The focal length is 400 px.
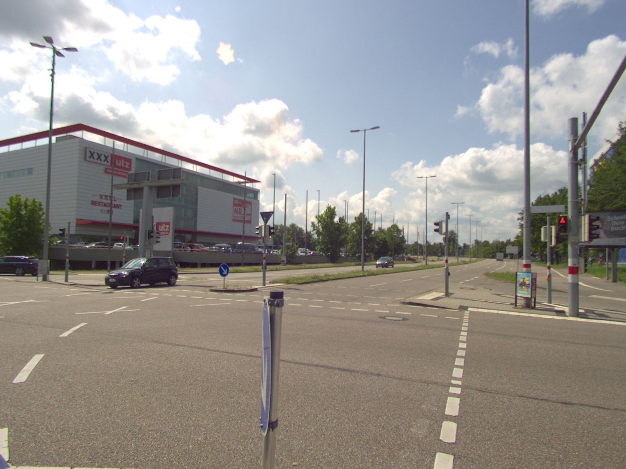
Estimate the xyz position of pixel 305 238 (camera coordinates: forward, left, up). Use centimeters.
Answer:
(6229, 123, -64)

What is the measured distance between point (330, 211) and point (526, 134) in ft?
192

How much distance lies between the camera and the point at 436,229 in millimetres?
17642

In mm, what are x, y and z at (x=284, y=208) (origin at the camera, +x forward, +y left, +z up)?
(55673, 3941, 3459)

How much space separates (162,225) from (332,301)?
29.4m

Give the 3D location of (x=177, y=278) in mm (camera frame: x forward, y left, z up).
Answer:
(21681, 7424, -2346)

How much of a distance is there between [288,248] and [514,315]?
48116 mm

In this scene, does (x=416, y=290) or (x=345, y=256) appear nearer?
(x=416, y=290)

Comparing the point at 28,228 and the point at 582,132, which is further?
the point at 28,228

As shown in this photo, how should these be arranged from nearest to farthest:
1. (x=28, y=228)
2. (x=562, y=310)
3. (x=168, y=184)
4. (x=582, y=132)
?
1. (x=582, y=132)
2. (x=562, y=310)
3. (x=168, y=184)
4. (x=28, y=228)

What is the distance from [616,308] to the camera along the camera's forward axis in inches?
631

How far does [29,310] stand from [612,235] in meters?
37.1

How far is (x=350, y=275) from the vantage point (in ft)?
97.2

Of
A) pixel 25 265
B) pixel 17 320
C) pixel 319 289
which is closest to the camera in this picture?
pixel 17 320

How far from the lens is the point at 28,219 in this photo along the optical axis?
1586 inches

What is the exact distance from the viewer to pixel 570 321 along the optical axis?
11.6 metres

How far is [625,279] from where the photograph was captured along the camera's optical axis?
32.0m

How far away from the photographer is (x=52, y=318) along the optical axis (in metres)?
8.87

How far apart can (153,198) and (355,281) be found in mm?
13742

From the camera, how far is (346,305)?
1359 centimetres

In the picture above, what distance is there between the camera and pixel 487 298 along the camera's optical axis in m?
17.1

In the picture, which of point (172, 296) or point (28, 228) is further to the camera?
point (28, 228)

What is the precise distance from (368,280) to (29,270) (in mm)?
24366
